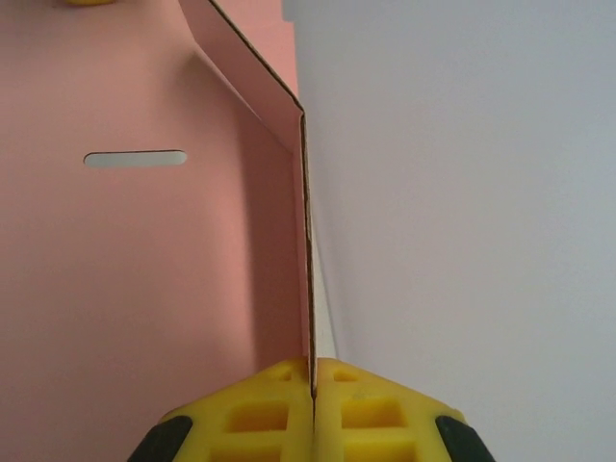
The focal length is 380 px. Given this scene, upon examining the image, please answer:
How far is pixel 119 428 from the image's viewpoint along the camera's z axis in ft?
0.35

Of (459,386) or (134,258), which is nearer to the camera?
(134,258)

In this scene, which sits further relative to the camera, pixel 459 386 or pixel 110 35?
pixel 459 386

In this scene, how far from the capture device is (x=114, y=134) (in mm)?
131

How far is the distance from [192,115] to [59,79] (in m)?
0.05

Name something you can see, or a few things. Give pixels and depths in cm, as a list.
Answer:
- pink sheet (144, 289): 12.0 cm

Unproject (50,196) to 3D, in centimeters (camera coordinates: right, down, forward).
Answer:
(-8.6, -1.1, 12.3)

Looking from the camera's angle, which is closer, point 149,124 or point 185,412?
point 185,412

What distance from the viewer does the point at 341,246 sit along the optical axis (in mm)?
582

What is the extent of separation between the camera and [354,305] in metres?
0.56

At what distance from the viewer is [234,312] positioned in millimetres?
119

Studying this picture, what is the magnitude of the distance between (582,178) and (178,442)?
1.734 ft

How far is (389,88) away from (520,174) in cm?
22.5

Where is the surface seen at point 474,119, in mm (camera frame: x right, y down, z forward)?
(223, -150, 506)

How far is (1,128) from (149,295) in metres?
0.08

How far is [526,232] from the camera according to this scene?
46.8cm

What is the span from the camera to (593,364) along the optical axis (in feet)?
1.40

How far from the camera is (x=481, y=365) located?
0.48 m
